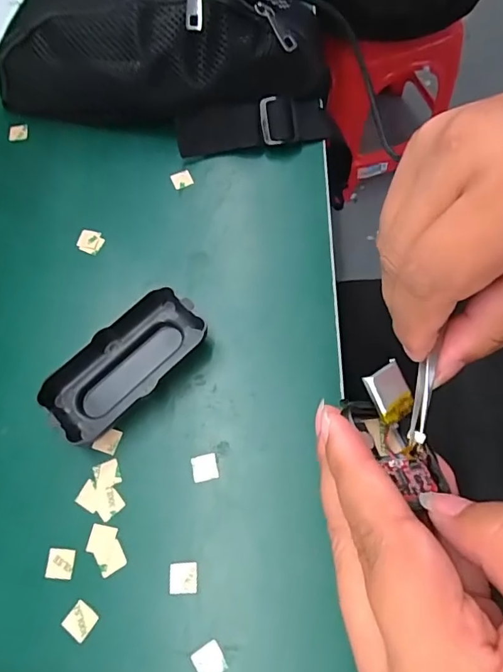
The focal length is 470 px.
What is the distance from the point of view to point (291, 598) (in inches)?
10.91

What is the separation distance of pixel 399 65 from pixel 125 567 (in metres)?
0.992

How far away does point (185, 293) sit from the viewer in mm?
347

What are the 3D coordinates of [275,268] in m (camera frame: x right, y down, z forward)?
(0.019, -0.053, 0.359)

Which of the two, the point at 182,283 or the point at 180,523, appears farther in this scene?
the point at 182,283

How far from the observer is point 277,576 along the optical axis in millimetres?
282

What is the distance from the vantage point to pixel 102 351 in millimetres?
322

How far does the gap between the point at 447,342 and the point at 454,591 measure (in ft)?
0.285

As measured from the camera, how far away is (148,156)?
38.4 cm

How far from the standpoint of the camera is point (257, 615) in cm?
27.6

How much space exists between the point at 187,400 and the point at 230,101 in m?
0.240

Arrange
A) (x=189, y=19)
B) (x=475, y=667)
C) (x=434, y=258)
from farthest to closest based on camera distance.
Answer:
(x=189, y=19) → (x=434, y=258) → (x=475, y=667)

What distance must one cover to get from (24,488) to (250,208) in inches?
9.97

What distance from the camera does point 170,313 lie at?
13.01 inches

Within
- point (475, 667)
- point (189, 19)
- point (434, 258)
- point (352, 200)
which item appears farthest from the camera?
point (352, 200)

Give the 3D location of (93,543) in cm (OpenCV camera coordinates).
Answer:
(-9.5, 12.4, 29.2)

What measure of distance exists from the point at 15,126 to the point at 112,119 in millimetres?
92

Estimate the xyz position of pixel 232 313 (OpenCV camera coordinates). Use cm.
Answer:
(-1.4, -1.7, 34.1)

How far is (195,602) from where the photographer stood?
0.917 ft

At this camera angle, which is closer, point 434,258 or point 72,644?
point 434,258

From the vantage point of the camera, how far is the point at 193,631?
0.902 ft

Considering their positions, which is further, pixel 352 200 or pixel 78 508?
pixel 352 200

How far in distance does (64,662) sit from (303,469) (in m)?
0.167
